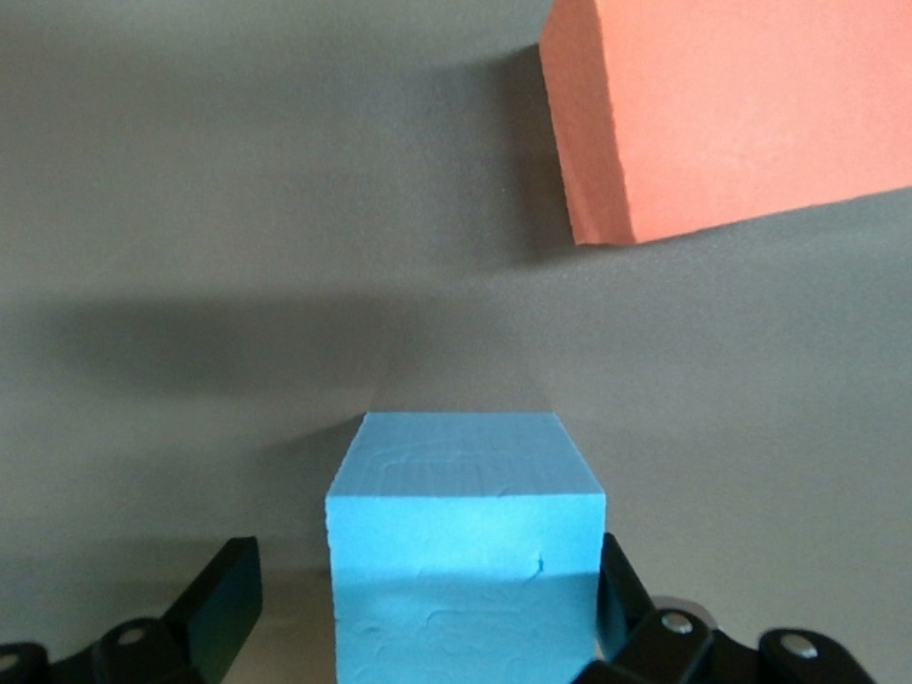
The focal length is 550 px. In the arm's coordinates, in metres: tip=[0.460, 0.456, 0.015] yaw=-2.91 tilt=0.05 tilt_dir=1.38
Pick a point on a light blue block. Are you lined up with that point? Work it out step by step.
Light blue block: pixel (462, 570)
Going straight down, the gripper lands at: (422, 545)
Offset right in the image ≈ 0.012 m
Offset up in the image ≈ 0.015 m, after correcting for the viewing angle (in raw pixels, the point is below the landing spot)
Image right, in the arm's axes = (cos(yaw), sin(yaw)) = (cos(-2.91), sin(-2.91)) = (-0.973, -0.230)
Image up, in the arm's axes = (-sin(yaw), cos(yaw)) = (0.230, -0.973)
Move = offset right × image right + offset up × image up = 0.012 × (-0.973, -0.230) + 0.015 × (0.230, -0.973) = (-0.008, -0.017) m
New position = tip + move = (0.460, 0.456) + (-0.008, -0.017) = (0.452, 0.439) m
Length of the move = √((-0.008)² + (-0.017)²) = 0.019 m
Lined up (within 0.02 m)? 0.019 < 0.02, so yes
